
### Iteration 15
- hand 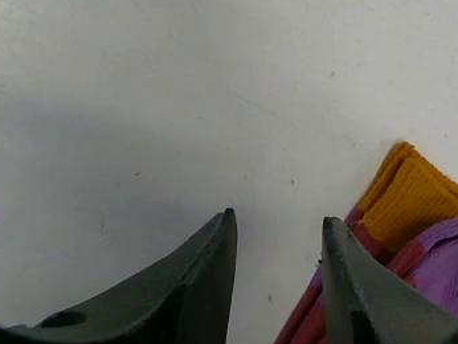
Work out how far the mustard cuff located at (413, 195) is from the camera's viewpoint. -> 24cm
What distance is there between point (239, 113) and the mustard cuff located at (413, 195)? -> 10cm
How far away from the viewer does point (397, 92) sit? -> 23cm

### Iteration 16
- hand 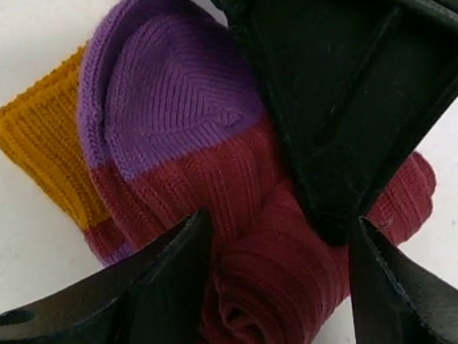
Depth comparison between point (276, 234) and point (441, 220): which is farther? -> point (441, 220)
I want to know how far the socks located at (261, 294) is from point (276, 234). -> 2cm
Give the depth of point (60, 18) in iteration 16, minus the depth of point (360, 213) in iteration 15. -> -5cm
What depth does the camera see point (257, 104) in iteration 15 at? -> 20cm

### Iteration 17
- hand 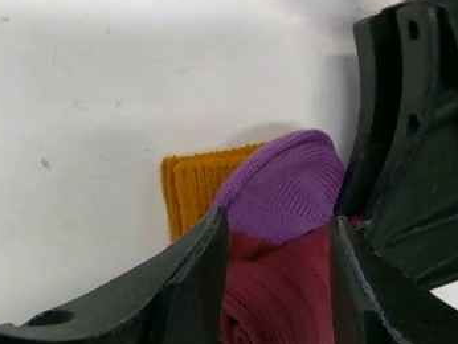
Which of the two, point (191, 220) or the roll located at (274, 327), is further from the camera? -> point (191, 220)
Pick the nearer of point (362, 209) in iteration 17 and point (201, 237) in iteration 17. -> point (201, 237) in iteration 17

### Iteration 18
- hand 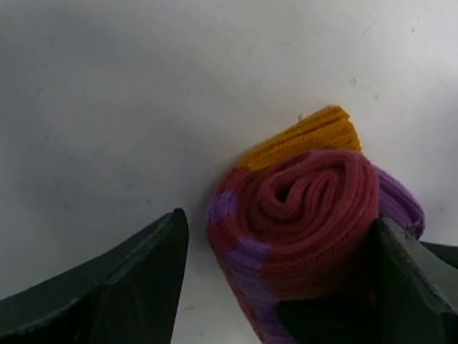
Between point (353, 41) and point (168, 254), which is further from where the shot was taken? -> point (353, 41)

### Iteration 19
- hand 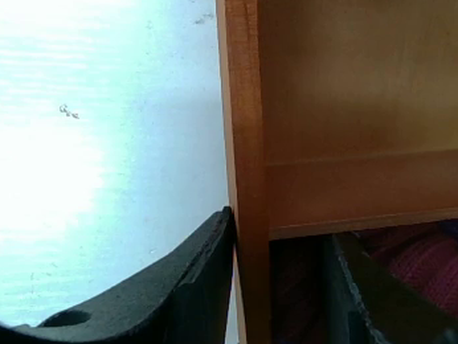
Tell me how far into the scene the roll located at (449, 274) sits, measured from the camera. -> 14cm
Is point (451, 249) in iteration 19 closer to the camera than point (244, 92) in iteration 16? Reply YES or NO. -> YES
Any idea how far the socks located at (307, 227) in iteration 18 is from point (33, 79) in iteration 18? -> 8cm
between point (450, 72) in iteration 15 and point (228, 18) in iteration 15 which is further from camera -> point (450, 72) in iteration 15
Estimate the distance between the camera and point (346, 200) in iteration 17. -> 21cm
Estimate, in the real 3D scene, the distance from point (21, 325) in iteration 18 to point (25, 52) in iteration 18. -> 8cm
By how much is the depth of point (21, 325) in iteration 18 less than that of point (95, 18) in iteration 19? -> 8cm
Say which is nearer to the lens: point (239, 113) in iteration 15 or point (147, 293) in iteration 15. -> point (147, 293) in iteration 15
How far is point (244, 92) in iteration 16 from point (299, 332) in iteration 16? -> 8cm
